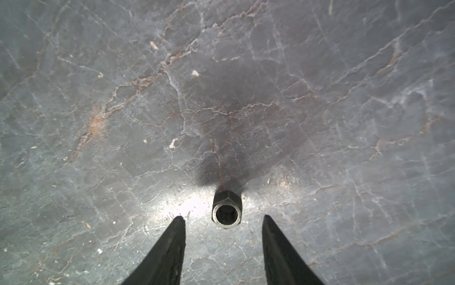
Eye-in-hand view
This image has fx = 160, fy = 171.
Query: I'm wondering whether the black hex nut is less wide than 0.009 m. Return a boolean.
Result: False
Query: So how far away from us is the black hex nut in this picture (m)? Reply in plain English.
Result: Maybe 0.108 m.
